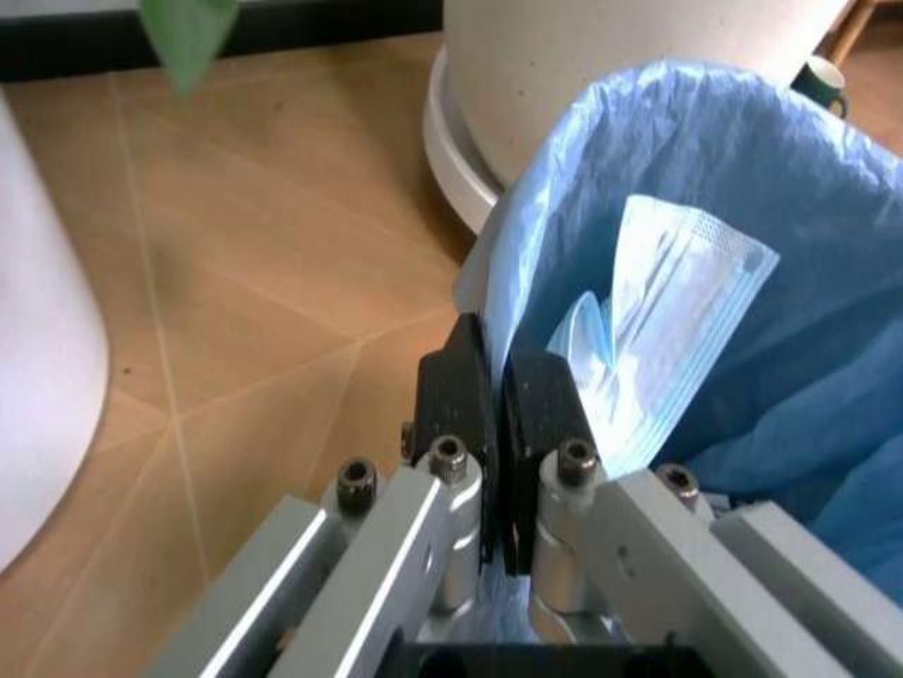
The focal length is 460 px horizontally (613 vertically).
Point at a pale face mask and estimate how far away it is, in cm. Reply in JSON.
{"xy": [641, 352], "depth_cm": 21.7}
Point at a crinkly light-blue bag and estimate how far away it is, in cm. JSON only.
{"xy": [792, 423], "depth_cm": 22.5}
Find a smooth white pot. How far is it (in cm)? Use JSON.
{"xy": [522, 55], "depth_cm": 42.7}
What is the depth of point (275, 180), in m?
0.62
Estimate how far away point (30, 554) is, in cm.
38.2
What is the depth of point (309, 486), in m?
0.46
